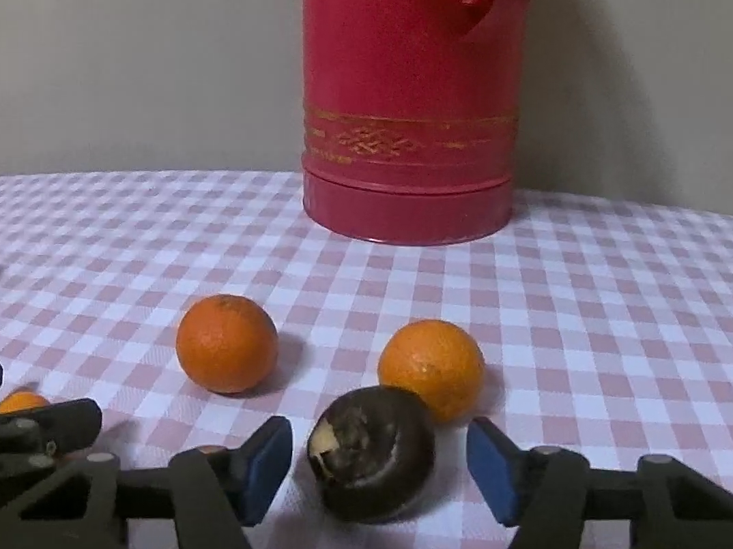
**Which object has the greater depth, the checked cloth seen at x=633, y=323 or the dark fruit seen at x=374, y=473?**
The checked cloth.

**How far does the red flask seen at x=408, y=50 lie from the point of view of this shot?**
0.254 metres.

**Would a 0.015 metres slot accommodate the dark fruit seen at x=374, y=473 widthwise? Return a boolean.**
False

